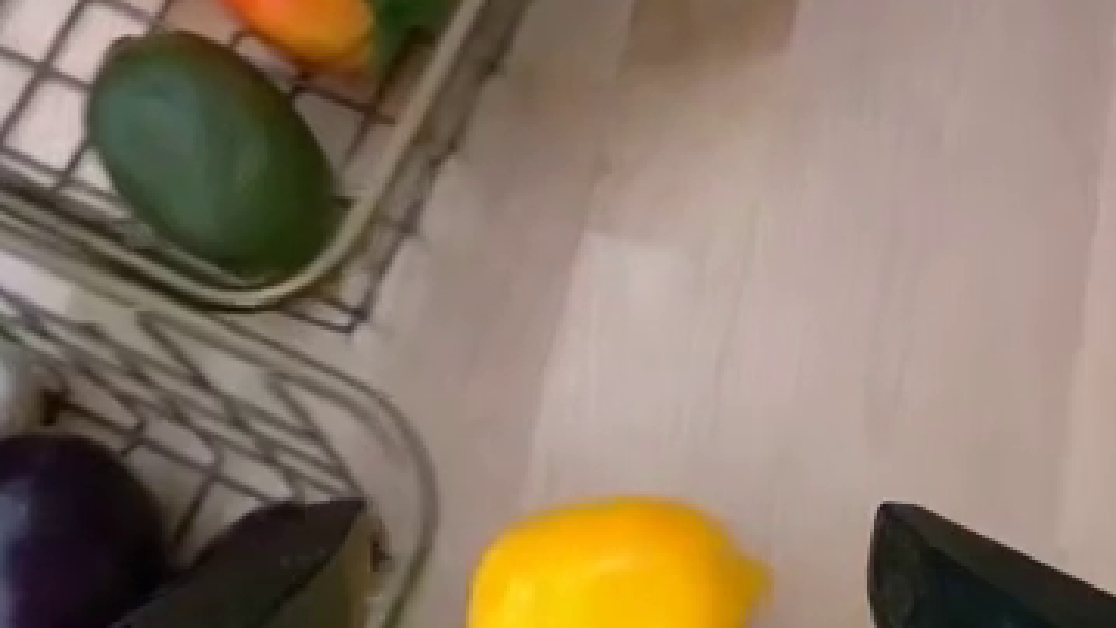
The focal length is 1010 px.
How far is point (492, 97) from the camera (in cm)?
30.1
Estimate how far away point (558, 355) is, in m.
0.28
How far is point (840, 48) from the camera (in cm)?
29.8
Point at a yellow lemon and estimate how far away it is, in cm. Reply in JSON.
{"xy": [613, 579], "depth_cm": 22.4}
